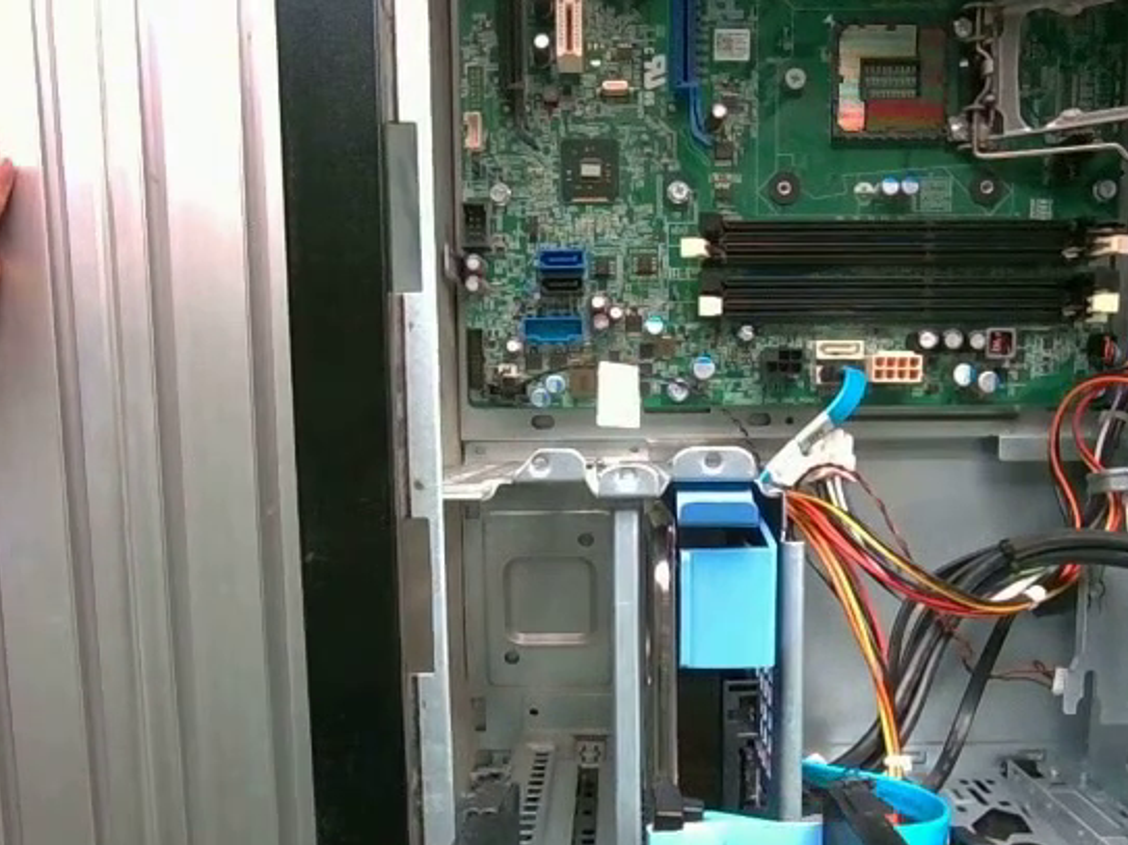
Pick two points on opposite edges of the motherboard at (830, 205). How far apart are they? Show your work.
Physical span ≈ 24.3 cm
Edge pixels: (462, 205), (1116, 205)
Span in pixels = 1116 - 462 = 654 px
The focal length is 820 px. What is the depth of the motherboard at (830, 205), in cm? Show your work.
Distance = focal length · physical span / span in pixels = 820 · 24.3 / 654 = 30.5 cm
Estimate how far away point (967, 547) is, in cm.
33.3
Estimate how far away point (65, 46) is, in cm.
31.8
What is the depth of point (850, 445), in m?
0.320
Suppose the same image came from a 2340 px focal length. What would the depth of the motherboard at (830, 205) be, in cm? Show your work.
Distance = focal length · physical span / span in pixels = 2340 · 24.3 / 654 = 86.9 cm
